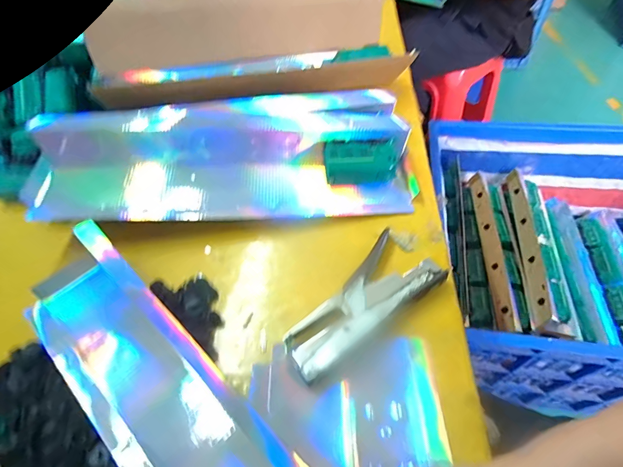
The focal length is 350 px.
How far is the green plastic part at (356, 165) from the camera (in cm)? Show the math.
Opposite edges: (323, 163), (399, 161)
Actual span ~ 9.7 cm
Apparent span = sqrt((399 - 323)**2 + (163 - 161)**2) = 76 px
Depth = focal length * actual span / apparent span = 350 * 9.7 / 76 = 44.7 cm
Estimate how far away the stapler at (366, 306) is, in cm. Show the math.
Opposite edges: (295, 367), (431, 259)
Actual span ~ 18.3 cm
Apparent span = sqrt((431 - 295)**2 + (367 - 259)**2) = 174 px
Depth = focal length * actual span / apparent span = 350 * 18.3 / 174 = 36.8 cm
